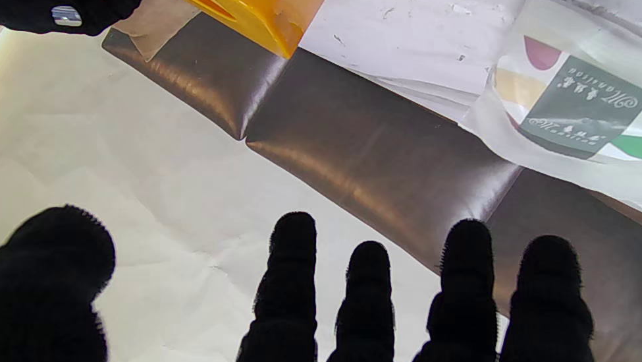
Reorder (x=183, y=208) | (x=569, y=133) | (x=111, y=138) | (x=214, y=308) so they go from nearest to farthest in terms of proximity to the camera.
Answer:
(x=569, y=133)
(x=214, y=308)
(x=183, y=208)
(x=111, y=138)

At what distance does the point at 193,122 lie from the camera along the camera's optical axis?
644mm

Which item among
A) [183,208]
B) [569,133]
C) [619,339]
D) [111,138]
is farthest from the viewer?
[111,138]

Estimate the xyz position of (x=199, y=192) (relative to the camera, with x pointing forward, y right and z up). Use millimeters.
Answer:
(612, -199, -21)

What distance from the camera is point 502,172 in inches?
18.26

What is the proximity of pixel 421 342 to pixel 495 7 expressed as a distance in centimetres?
40.6

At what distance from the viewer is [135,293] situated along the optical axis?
2.012 ft

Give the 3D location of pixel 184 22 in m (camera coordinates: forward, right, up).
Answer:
(0.700, -0.249, 0.288)

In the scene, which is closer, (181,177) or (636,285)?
(636,285)

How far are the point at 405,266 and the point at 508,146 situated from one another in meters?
0.315

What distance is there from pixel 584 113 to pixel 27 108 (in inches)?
37.59

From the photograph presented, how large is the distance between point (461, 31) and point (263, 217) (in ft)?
1.297

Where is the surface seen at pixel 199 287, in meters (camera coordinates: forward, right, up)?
(0.579, -0.193, -0.172)

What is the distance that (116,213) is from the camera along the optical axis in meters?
0.655

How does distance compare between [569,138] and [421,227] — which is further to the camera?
[421,227]

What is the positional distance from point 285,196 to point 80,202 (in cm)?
40.5

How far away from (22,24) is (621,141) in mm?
437

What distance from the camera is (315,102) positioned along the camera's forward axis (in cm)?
57.3

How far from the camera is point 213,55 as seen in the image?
66.1cm

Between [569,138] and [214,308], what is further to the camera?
[214,308]

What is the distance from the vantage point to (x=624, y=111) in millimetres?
165

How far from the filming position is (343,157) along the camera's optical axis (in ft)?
1.770

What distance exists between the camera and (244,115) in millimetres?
613
